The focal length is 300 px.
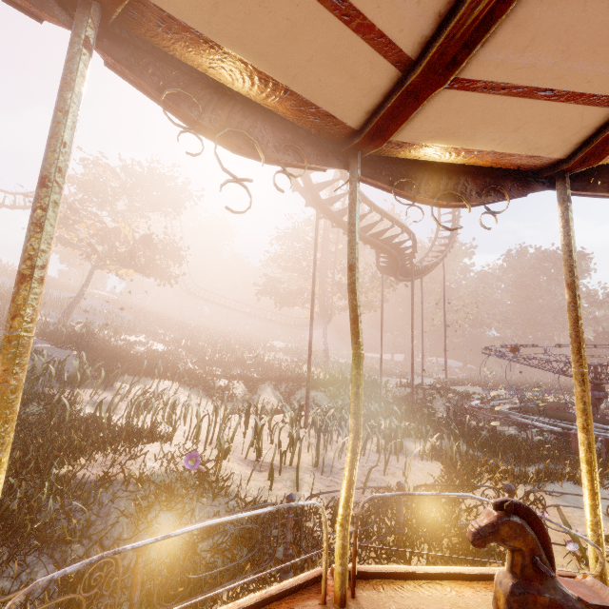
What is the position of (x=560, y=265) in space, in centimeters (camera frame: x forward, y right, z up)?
(6009, 5061, 761)

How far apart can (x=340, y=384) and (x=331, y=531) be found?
15720mm

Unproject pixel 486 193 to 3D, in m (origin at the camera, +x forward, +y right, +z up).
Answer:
(2.92, 1.75, 1.06)

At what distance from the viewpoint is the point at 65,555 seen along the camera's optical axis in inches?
173

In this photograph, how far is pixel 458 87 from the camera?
191 cm

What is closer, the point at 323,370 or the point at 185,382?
the point at 185,382

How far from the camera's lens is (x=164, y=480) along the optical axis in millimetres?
5914

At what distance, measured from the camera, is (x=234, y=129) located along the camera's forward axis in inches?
86.4

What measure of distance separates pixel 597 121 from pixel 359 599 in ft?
12.2

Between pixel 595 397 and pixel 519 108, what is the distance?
63.8 ft

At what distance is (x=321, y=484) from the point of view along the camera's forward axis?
7062 millimetres

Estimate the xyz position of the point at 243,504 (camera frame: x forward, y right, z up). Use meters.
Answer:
(6.02, -1.21, -3.96)

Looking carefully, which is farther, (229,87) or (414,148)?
(414,148)

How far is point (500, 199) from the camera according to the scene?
9.85 ft

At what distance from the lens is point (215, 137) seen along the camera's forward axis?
223cm

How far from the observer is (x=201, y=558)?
4883mm

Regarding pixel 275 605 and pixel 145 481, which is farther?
pixel 145 481

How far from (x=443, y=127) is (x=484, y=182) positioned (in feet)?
3.21

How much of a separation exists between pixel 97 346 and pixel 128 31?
23226 millimetres

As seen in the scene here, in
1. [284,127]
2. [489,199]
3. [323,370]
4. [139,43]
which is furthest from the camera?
[323,370]

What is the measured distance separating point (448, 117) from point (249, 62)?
4.61 ft

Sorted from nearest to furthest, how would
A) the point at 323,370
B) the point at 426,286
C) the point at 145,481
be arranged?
the point at 145,481 < the point at 323,370 < the point at 426,286

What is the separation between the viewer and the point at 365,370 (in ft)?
147
